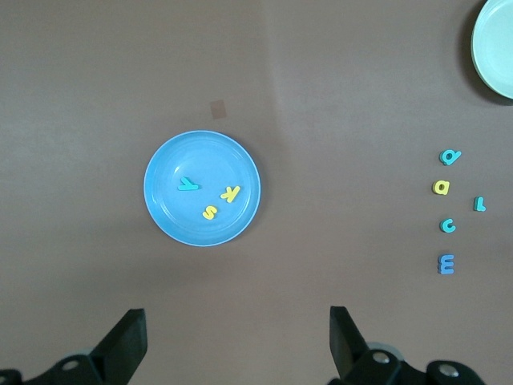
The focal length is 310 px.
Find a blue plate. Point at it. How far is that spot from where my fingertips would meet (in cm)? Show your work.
Where the fingertips would meet: pixel (239, 313), depth ≈ 16.4 cm
Blue plate: pixel (164, 204), depth ≈ 54.4 cm
Ahead = object depth - fingertip depth = 54.4 - 16.4 = 38.0 cm
Right of the fingertips ≈ -15.5 cm
Down from the fingertips ≈ -4.7 cm
Total distance = sqrt(ahead^2 + right^2 + down^2) = sqrt(38.0^2 + (-15.5)^2 + (-4.7)^2) = 41.3 cm
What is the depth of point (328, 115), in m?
0.537
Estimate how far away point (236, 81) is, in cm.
52.8
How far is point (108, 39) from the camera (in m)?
0.518
